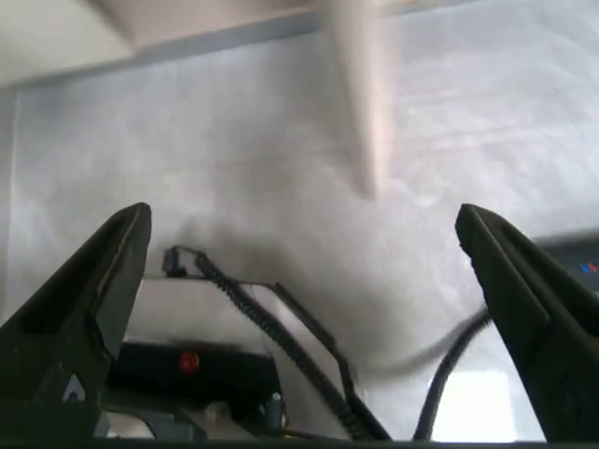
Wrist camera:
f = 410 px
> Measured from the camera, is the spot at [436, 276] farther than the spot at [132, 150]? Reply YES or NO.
NO
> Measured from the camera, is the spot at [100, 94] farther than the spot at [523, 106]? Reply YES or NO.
YES
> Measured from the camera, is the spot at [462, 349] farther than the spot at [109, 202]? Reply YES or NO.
NO
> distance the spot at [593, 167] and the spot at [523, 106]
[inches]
Approximately 6.4 inches.
